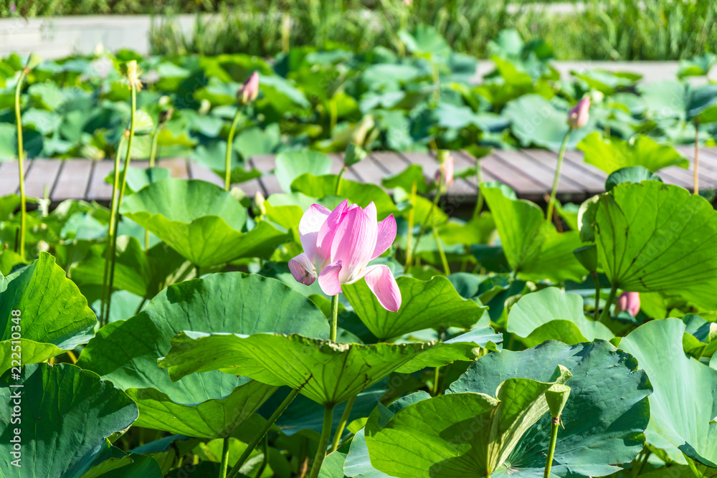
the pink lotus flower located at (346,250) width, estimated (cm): 18.5
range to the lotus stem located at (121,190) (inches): 78.0
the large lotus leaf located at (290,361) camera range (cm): 150.7
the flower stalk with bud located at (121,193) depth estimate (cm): 198.5
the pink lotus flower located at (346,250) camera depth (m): 1.483
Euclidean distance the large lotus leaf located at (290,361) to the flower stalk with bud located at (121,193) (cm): 67.0
